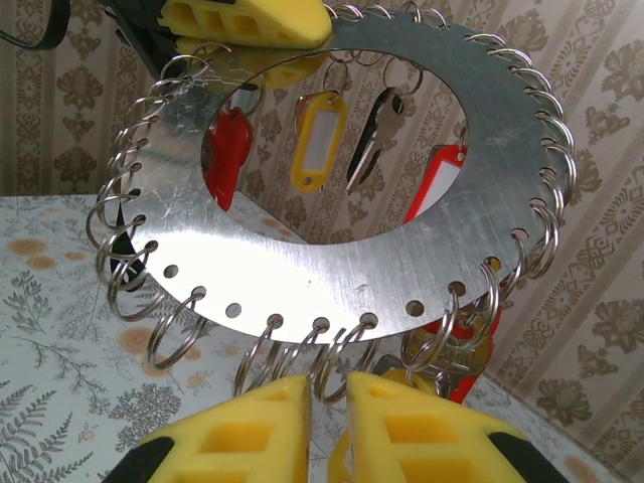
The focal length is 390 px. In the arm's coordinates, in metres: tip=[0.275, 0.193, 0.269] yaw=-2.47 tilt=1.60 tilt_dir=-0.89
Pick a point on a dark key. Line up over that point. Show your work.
Dark key: pixel (374, 131)
Spot straight below the gripper: (329, 390)
Offset right in the image ≈ 0.006 m
Offset up in the image ≈ 0.106 m
Image right, in the arm's axes = (cos(yaw), sin(yaw)) = (cos(-2.47), sin(-2.47)) = (-0.783, -0.622)
Image up, in the arm's axes = (-sin(yaw), cos(yaw)) = (0.622, -0.783)
Move = offset right × image right + offset up × image up = 0.006 × (-0.783, -0.622) + 0.106 × (0.622, -0.783) = (0.061, -0.087) m
Target = tip + move = (0.275, 0.193) + (0.061, -0.087) = (0.336, 0.106) m
Distance to move = √(0.061² + (-0.087)²) = 0.106 m
Lined up already (within 0.02 m)? 0.106 ≥ 0.02, so no
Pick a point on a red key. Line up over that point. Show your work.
Red key: pixel (227, 151)
Spot straight below the gripper: (329, 390)
Offset right in the image ≈ -0.051 m
Offset up in the image ≈ 0.094 m
Image right, in the arm's axes = (cos(yaw), sin(yaw)) = (cos(-2.47), sin(-2.47)) = (-0.783, -0.622)
Image up, in the arm's axes = (-sin(yaw), cos(yaw)) = (0.622, -0.783)
Move = offset right × image right + offset up × image up = -0.051 × (-0.783, -0.622) + 0.094 × (0.622, -0.783) = (0.098, -0.042) m
Target = tip + move = (0.275, 0.193) + (0.098, -0.042) = (0.373, 0.151) m
Distance to move = √(0.098² + (-0.042)²) = 0.107 m
Lined up already (within 0.02 m)? 0.107 ≥ 0.02, so no
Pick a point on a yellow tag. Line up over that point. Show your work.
Yellow tag: pixel (315, 141)
Spot straight below the gripper: (329, 390)
Offset right in the image ≈ -0.016 m
Offset up in the image ≈ 0.121 m
Image right, in the arm's axes = (cos(yaw), sin(yaw)) = (cos(-2.47), sin(-2.47)) = (-0.783, -0.622)
Image up, in the arm's axes = (-sin(yaw), cos(yaw)) = (0.622, -0.783)
Move = offset right × image right + offset up × image up = -0.016 × (-0.783, -0.622) + 0.121 × (0.622, -0.783) = (0.088, -0.085) m
Target = tip + move = (0.275, 0.193) + (0.088, -0.085) = (0.363, 0.108) m
Distance to move = √(0.088² + (-0.085)²) = 0.122 m
Lined up already (within 0.02 m)? 0.122 ≥ 0.02, so no
